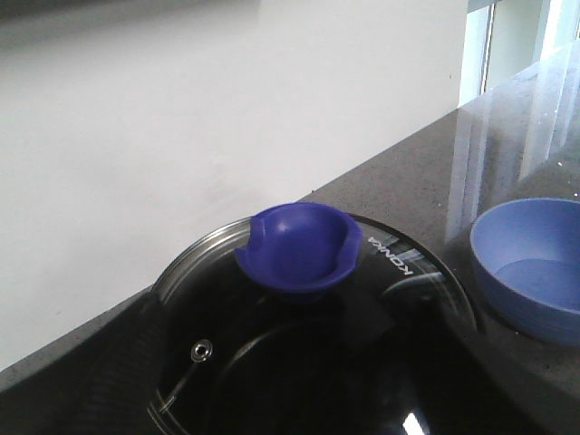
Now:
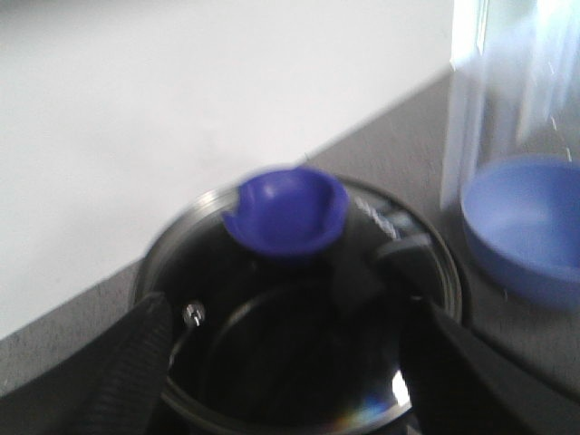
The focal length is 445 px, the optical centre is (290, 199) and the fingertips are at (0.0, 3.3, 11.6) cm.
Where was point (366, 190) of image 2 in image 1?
[376, 227]
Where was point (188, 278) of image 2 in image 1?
[197, 315]
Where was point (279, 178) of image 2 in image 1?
[291, 213]
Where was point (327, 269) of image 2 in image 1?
[338, 305]
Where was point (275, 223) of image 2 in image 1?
[287, 258]
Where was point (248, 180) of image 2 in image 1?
[257, 214]
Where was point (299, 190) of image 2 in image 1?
[312, 225]
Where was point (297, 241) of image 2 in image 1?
[310, 277]
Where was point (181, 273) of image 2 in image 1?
[190, 309]
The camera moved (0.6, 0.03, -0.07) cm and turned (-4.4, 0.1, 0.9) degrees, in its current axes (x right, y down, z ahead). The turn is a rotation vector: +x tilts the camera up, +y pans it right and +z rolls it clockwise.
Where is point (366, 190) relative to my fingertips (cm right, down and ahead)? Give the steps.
In image 1: (376, 227)
Lens distortion: small
With the camera's turn undone = (376, 227) rotated by (4.4, -0.1, -0.9) degrees = (375, 191)
Shift in x = 375 - 366 = 9 px, too small to triangulate
Depth ≈ 26.9 cm
Right of the camera = (x - centre x) * depth / focal length = (366 - 290) * 26.9 / 445 = 4.6 cm
Down from the camera = (y - centre y) * depth / focal length = (190 - 199) * 26.9 / 445 = -0.5 cm
From the fingertips = (right, down, depth) - fingertips = (4.6, -0.5, 26.9) - (0.0, 3.3, 11.6) = (4.6, -3.8, 15.3) cm
Between the fingers? no
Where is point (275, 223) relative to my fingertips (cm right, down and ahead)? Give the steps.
In image 1: (287, 258)
Lens distortion: small
With the camera's turn undone = (287, 258) rotated by (4.4, -0.1, -0.9) degrees = (287, 224)
Shift in x = 287 - 275 = 12 px
Pixels from centre = 287 - 290 = -3 px
Depth = (focal length * move right - pixels from centre * move ahead) / shift = (445 * 0.6 - (-3) * (-0.07)) / 12 = (267 - 0.21) / 12 = 266.79 / 12 = 22.2 cm
Right of the camera = (x - centre x) * depth / focal length = (275 - 290) * 22.2 / 445 = -0.7 cm
Down from the camera = (y - centre y) * depth / focal length = (223 - 199) * 22.2 / 445 = 1.2 cm
From the fingertips = (right, down, depth) - fingertips = (-0.7, 1.2, 22.2) - (0.0, 3.3, 11.6) = (-0.7, -2.1, 10.6) cm
Between the fingers? no
